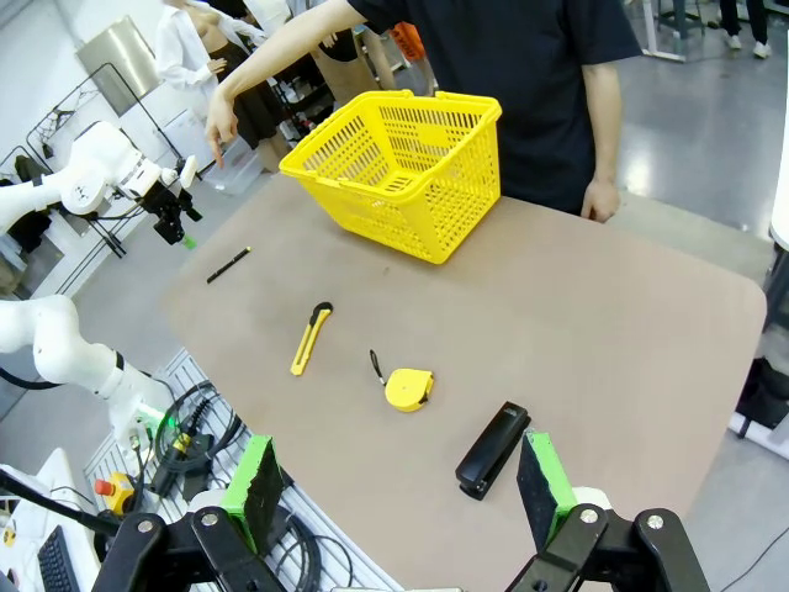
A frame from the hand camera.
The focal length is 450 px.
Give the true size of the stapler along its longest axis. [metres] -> approximately 0.121 m
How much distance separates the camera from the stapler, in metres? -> approximately 0.477 m
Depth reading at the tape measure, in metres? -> approximately 0.595 m
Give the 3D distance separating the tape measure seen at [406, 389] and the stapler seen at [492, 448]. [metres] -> approximately 0.159 m
